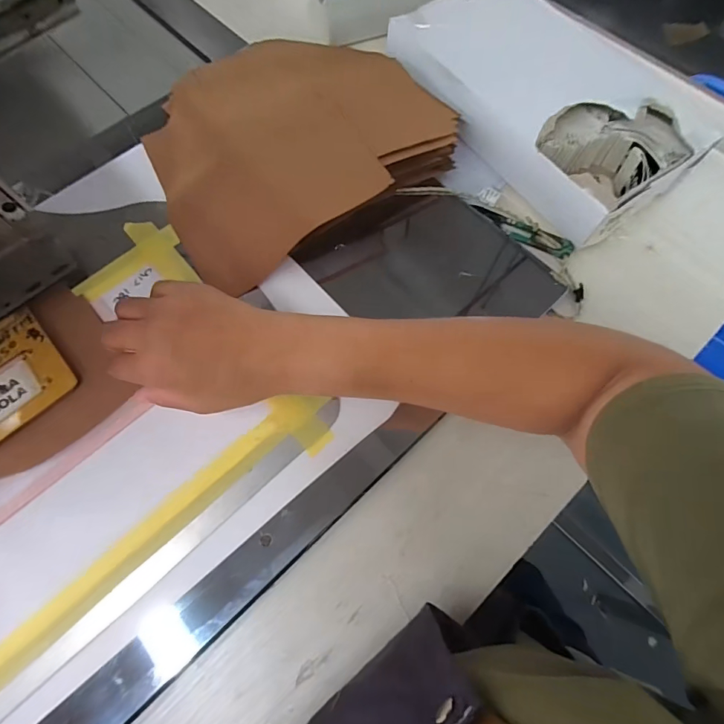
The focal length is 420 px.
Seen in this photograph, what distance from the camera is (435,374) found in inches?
10.58

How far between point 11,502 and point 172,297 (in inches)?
7.92

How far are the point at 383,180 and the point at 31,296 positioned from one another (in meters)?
0.313

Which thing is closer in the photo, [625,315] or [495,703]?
[495,703]

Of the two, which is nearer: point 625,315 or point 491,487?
point 491,487

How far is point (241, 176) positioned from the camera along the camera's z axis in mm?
371

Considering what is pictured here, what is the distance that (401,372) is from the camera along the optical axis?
0.269 meters

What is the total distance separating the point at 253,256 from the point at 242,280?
2.3 cm

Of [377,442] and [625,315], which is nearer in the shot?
[377,442]

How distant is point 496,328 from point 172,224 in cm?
31.5

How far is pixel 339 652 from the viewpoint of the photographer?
294 mm

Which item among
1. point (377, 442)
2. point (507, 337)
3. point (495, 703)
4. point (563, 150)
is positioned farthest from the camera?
point (563, 150)

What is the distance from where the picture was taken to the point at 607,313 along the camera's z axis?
0.375 m

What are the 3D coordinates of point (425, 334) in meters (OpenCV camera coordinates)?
(0.040, -0.017, 0.265)

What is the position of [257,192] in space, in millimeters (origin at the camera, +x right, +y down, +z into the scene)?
(-92, -149, 365)

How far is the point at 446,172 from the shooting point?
0.430 m

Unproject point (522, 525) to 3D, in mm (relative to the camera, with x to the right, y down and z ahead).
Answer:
(123, 125, 318)

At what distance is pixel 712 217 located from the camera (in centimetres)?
41.7

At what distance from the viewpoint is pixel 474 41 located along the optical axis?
42.6 cm

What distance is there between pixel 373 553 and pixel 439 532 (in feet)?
0.172

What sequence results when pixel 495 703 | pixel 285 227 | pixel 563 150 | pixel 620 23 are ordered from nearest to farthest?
pixel 495 703, pixel 285 227, pixel 563 150, pixel 620 23

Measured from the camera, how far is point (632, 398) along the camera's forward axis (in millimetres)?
226
